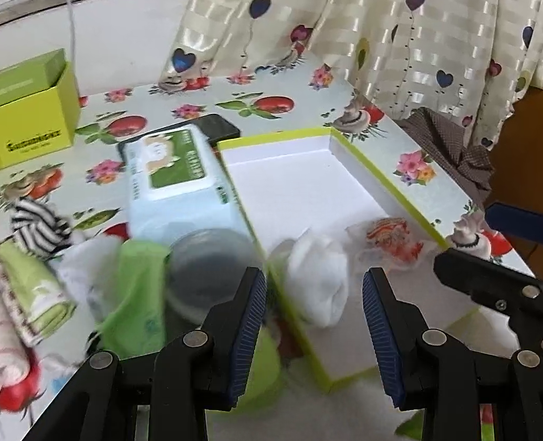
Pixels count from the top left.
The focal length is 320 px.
Looking through the camera, the point at x=541, y=60 is about 59 cm away.
The distance from the camera to the point at x=410, y=333 is 8 cm.
The point at x=436, y=85 appears at a camera distance of 72 cm.
